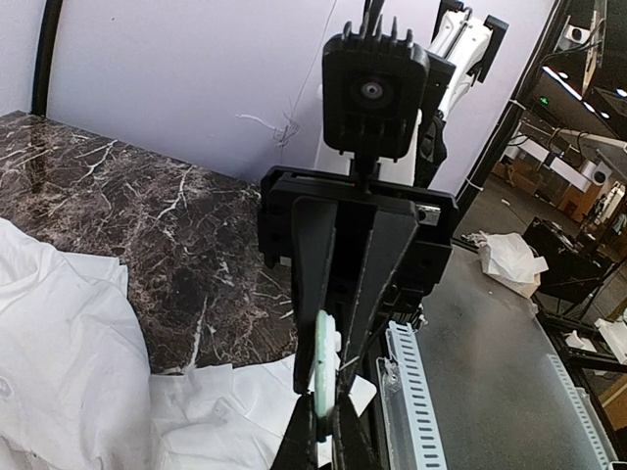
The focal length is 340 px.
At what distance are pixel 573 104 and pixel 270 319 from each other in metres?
4.735

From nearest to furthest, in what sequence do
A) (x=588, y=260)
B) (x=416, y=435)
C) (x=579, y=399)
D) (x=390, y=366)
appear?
1. (x=416, y=435)
2. (x=390, y=366)
3. (x=579, y=399)
4. (x=588, y=260)

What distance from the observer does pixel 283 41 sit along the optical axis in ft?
1.751

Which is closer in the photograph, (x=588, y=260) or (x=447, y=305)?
(x=447, y=305)

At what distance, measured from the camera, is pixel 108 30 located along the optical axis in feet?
1.700

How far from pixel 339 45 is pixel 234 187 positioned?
51.7 centimetres

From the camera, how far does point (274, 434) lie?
0.758 feet

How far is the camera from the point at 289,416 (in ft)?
0.887

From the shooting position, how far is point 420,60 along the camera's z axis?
0.313 feet

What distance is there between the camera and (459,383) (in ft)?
1.255

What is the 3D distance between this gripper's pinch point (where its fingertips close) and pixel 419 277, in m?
0.106

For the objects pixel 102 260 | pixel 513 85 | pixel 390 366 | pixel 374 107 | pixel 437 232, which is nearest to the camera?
pixel 374 107

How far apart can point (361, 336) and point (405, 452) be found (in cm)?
25.3

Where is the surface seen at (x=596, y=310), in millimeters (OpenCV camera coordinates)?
(3185, 850, 2687)

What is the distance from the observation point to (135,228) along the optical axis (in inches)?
15.95

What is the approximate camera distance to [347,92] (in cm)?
11.0

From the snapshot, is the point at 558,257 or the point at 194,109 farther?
the point at 558,257

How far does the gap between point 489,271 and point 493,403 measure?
0.359 m

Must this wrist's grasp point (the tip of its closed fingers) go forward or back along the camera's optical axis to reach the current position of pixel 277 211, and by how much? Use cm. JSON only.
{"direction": "forward", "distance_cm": 7.0}

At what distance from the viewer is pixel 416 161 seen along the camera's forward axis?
26.1 centimetres

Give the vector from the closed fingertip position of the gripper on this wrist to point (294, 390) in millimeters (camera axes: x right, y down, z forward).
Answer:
(-7, 2, 20)

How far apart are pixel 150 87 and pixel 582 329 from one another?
44.48 inches

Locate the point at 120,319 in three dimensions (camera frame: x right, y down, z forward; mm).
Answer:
(-154, 71, 242)

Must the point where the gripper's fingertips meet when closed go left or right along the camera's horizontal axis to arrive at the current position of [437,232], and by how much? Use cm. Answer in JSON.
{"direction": "right", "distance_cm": 6.5}

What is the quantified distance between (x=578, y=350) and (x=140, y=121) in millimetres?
1043

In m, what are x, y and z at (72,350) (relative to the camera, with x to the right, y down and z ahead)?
(-0.176, 0.087, 0.198)

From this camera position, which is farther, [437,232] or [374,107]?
[437,232]
